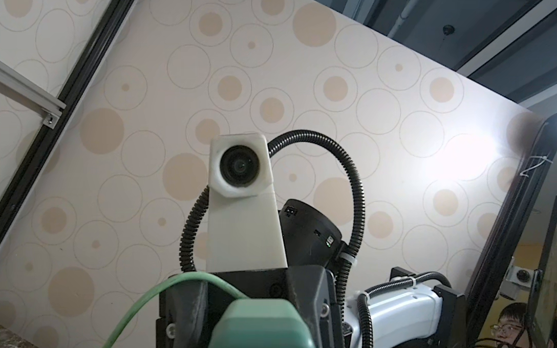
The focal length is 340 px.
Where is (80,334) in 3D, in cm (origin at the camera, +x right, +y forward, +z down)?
(-44.4, 71.7, 33.7)

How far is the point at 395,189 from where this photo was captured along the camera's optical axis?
0.81 metres

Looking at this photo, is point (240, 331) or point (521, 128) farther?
point (521, 128)

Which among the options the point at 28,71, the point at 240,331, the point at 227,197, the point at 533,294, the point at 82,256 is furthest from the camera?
the point at 82,256

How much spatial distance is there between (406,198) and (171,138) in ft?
1.84

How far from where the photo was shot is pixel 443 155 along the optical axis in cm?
83.3

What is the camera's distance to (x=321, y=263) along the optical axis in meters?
0.27

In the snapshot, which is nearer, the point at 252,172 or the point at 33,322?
the point at 252,172

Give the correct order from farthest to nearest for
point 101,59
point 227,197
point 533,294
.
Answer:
1. point 101,59
2. point 533,294
3. point 227,197

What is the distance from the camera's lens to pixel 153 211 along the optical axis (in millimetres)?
772

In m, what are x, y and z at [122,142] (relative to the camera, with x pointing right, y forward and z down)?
(-0.369, 0.793, -0.068)

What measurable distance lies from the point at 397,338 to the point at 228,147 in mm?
325

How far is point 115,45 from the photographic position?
32.68 inches

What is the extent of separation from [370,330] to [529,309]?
1.337ft

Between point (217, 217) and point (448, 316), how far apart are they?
0.37 meters

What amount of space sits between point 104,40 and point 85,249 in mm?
457

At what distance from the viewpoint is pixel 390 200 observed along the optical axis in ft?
2.66

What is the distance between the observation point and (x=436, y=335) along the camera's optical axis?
1.433 ft

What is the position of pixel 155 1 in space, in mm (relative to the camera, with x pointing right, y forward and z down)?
(-303, 854, -390)

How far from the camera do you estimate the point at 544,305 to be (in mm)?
646

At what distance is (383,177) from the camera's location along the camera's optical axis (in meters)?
0.82

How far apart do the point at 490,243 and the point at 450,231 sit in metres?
0.09
